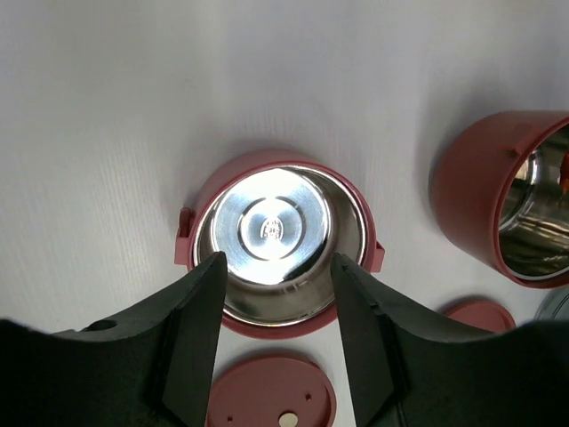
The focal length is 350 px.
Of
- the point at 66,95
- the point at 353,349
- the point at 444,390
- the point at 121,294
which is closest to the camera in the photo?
the point at 444,390

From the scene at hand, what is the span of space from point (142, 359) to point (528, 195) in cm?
40.1

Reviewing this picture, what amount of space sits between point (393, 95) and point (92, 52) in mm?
241

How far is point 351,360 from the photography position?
0.112 m

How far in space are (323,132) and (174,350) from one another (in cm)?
25.2

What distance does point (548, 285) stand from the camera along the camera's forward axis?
0.954 ft

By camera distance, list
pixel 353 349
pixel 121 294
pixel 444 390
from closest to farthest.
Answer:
pixel 444 390 → pixel 353 349 → pixel 121 294

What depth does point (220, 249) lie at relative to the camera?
0.308 meters

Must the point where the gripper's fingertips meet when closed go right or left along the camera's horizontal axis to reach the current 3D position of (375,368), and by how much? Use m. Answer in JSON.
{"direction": "right", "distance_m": 0.024}

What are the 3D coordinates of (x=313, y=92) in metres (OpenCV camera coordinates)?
(0.023, -0.104, 0.288)

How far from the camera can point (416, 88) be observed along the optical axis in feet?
1.007

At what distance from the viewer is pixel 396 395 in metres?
0.069

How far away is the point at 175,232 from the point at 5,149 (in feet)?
0.446

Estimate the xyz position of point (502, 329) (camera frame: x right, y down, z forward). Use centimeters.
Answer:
(26.8, 13.9, 42.3)

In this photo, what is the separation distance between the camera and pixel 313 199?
0.314m

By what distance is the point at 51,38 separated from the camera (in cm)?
23.8

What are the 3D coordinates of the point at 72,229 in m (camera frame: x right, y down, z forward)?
(-0.174, 0.011, 0.280)

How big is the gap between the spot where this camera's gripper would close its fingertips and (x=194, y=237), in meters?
0.109

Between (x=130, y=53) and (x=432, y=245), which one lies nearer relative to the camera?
(x=130, y=53)

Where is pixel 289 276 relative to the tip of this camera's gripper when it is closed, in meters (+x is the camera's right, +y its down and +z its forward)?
(0.005, 0.037, 0.181)

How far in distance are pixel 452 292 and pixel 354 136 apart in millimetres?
219

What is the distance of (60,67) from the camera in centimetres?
24.4

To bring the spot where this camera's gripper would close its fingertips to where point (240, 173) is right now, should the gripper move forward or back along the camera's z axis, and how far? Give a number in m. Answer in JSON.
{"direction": "forward", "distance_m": 0.083}

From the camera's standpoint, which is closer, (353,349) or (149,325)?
(149,325)

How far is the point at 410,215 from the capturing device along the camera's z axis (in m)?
0.346

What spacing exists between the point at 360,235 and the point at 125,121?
0.668ft

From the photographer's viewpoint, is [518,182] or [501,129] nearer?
[501,129]
